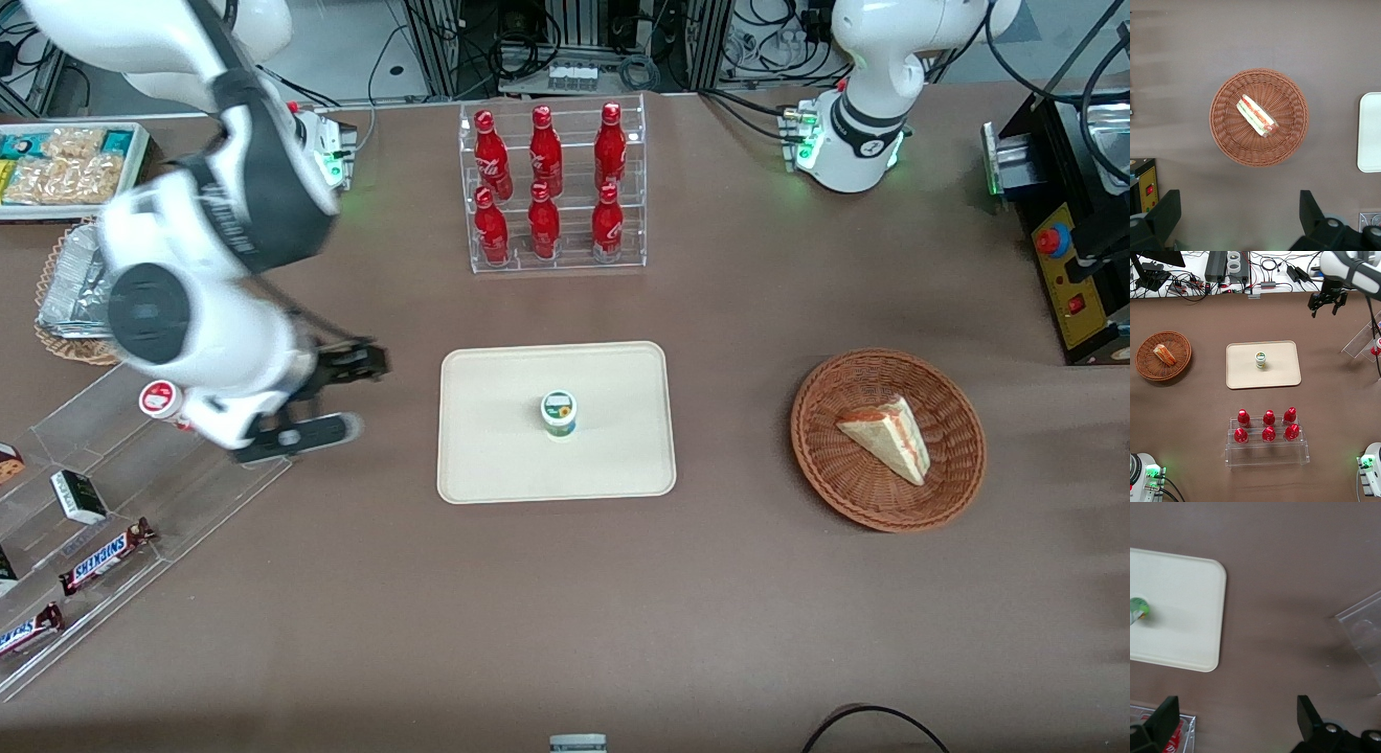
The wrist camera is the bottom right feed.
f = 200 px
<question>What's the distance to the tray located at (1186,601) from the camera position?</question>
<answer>Around 45.0 cm.</answer>
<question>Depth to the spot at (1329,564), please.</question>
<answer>Around 40.8 cm.</answer>
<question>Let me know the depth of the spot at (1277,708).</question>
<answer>Around 53.6 cm.</answer>
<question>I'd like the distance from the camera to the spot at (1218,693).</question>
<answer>Around 53.1 cm.</answer>
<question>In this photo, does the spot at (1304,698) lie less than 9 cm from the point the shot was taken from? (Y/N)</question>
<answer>N.</answer>
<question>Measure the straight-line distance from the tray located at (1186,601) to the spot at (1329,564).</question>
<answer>Around 31.5 cm.</answer>
